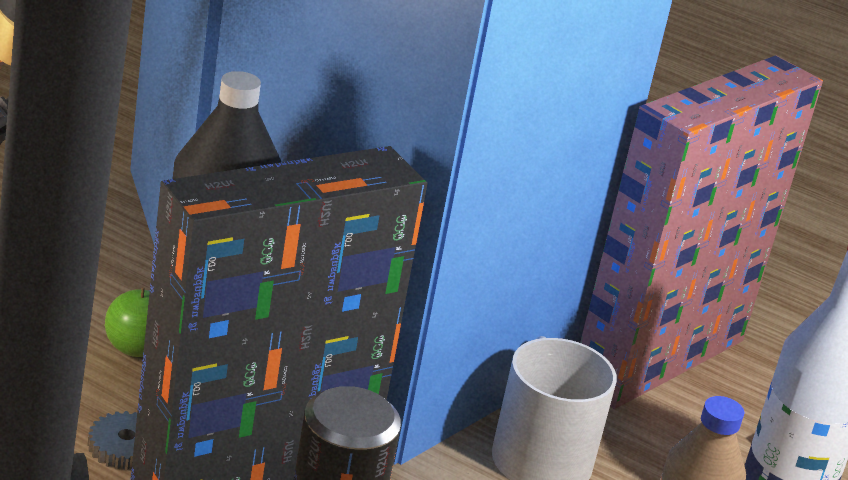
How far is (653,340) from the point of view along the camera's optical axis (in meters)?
1.690

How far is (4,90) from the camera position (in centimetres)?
200.7

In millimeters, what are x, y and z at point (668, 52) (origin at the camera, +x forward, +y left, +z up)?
(2350, -302, 232)

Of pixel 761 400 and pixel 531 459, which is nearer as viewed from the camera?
pixel 531 459

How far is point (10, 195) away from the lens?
104.2 cm

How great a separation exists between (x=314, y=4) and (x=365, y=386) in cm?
30.2

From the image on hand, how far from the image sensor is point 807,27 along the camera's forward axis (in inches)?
97.72

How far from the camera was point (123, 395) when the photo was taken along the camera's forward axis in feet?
5.271

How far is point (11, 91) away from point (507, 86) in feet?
1.693

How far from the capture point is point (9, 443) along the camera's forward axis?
3.880 ft

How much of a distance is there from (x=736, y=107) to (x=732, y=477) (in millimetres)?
345

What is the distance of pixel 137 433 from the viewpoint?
147.1 centimetres

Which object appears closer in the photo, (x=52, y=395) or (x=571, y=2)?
(x=52, y=395)

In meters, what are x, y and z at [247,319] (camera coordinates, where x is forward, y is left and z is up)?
(1.393, 0.129, -0.058)

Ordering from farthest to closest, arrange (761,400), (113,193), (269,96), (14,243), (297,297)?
(113,193), (761,400), (269,96), (297,297), (14,243)

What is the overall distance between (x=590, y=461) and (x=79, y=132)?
716 mm

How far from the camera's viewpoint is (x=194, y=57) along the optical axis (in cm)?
161.2

